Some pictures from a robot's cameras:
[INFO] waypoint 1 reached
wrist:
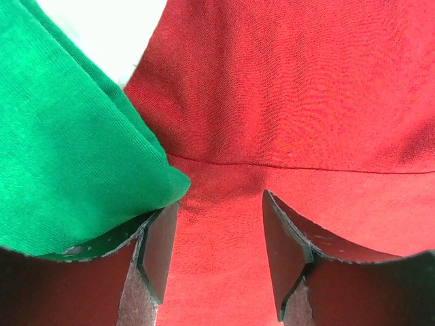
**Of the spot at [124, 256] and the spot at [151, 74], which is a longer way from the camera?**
spot at [151, 74]

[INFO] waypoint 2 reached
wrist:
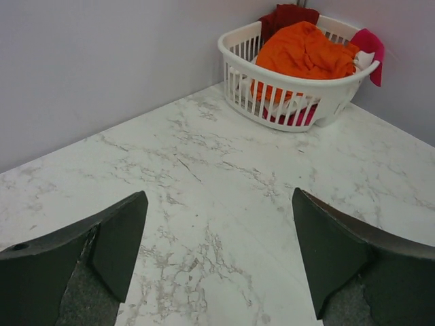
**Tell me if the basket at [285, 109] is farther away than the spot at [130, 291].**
Yes

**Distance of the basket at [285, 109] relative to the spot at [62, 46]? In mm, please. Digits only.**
460

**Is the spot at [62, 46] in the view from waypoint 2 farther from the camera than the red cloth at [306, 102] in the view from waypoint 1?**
Yes

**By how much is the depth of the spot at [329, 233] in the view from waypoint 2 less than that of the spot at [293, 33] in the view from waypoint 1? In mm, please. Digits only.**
28

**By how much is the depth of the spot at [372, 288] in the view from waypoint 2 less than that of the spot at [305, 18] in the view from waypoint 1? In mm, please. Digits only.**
55

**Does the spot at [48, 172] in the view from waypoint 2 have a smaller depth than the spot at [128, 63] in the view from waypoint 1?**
No

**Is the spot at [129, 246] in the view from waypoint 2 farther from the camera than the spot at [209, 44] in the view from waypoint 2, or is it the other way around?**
spot at [209, 44] in the view from waypoint 2

